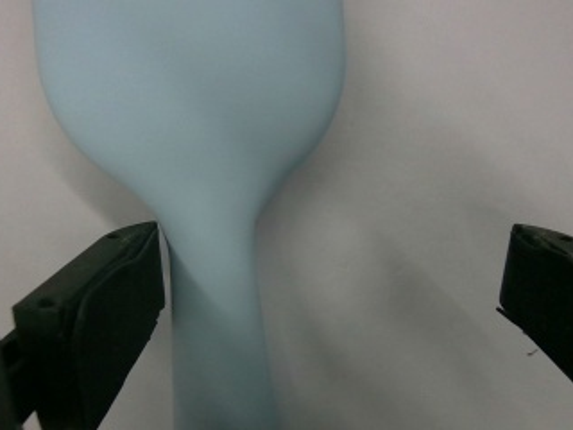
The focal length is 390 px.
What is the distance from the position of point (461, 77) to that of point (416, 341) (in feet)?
0.28

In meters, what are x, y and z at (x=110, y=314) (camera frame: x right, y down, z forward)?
(-0.030, 0.017, 0.067)

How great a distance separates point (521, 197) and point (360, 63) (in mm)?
68

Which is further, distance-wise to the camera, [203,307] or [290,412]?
[290,412]

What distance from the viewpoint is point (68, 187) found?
117mm

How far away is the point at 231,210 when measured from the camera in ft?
0.30

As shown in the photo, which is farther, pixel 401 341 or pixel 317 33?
pixel 401 341

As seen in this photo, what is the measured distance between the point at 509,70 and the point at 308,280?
9.7 centimetres

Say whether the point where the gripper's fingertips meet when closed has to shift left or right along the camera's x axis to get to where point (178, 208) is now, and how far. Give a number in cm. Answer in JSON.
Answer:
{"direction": "left", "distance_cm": 3.7}

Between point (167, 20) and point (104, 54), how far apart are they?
15 mm

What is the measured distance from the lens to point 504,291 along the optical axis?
3.54 inches

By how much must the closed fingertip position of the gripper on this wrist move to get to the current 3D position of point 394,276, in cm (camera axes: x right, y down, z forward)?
(2.2, 1.3, 0.8)

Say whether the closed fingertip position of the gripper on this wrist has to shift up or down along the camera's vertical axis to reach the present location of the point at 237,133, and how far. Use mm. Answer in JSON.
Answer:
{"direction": "up", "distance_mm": 25}

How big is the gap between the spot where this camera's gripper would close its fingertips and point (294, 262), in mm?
14

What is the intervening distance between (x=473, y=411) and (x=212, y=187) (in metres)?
0.10

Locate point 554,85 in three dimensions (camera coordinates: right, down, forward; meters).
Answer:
(0.091, -0.044, 0.129)

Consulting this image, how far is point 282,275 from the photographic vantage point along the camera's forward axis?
11.8 cm

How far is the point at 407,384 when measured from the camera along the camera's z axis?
0.12 meters

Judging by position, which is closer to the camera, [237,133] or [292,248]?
[237,133]

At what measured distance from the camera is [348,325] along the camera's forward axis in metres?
0.12

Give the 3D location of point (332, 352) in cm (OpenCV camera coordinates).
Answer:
(1.4, 4.1, 11.7)

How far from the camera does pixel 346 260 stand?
11.9 cm

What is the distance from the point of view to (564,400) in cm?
11.9

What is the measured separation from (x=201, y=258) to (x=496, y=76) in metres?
0.11

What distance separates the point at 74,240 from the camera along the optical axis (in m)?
0.12
